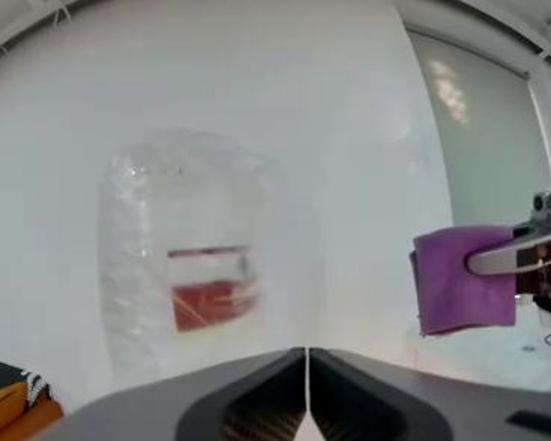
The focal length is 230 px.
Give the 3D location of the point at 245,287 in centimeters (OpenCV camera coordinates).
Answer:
(-4.5, 9.7, 32.3)

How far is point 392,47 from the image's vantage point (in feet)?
2.961

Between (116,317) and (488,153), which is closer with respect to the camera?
(116,317)

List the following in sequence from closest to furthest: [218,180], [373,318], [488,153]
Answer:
[218,180] → [373,318] → [488,153]

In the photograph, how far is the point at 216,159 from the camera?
324 mm

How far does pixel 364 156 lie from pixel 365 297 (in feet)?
1.751

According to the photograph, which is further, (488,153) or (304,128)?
(488,153)

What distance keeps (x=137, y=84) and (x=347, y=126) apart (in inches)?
36.00

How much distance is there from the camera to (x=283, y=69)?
86.3cm

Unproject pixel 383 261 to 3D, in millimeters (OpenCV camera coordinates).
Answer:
(394, 150, 758)

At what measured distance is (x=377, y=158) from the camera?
2.667 feet

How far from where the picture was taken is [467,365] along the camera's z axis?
68.8 cm

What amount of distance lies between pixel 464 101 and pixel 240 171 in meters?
1.581

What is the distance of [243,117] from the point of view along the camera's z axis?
83.0cm

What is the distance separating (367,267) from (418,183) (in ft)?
1.349

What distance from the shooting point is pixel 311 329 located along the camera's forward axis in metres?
0.723

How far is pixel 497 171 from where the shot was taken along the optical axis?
3.290 feet

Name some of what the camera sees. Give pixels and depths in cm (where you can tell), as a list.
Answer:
- clear bottle (203, 288)
- cloth (461, 282): 19.2 cm
